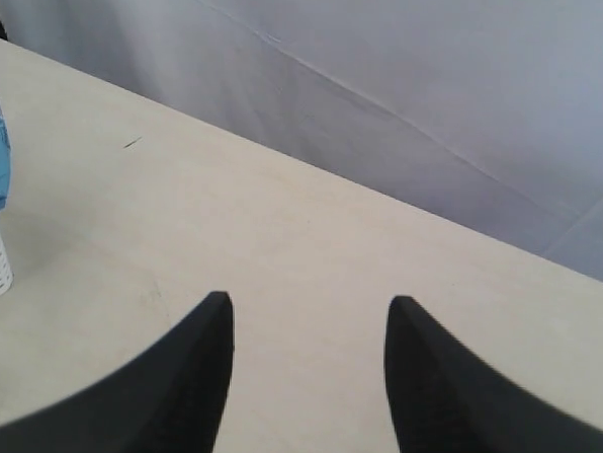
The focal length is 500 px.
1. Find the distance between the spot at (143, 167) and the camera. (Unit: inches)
18.8 in
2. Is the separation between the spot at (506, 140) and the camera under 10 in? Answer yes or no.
no
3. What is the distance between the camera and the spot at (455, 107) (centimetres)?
66.4 cm
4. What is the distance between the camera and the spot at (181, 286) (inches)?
16.0 in
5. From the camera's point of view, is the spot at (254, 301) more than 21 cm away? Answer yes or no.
yes
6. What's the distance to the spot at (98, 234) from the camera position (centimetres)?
42.3 cm
